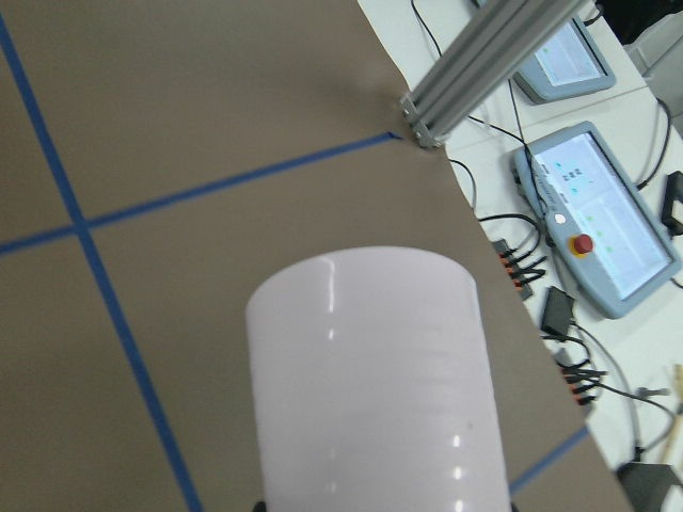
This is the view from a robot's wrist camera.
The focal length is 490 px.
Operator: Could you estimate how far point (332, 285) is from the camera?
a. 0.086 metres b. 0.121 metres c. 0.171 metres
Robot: b
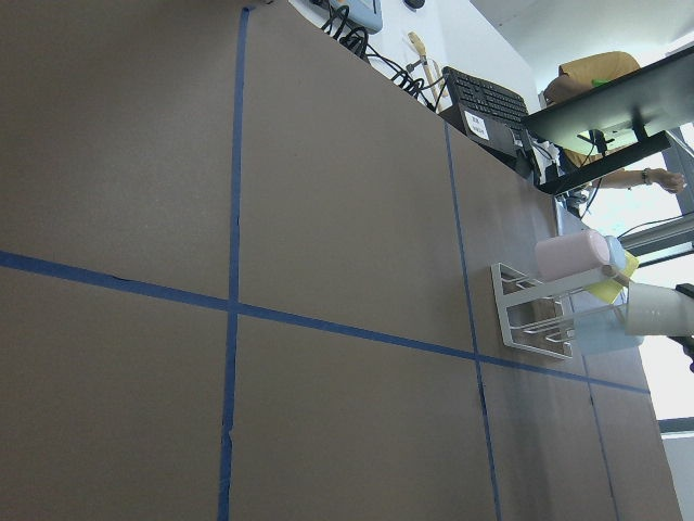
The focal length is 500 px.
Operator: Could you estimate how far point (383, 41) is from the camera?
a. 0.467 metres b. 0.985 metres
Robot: b
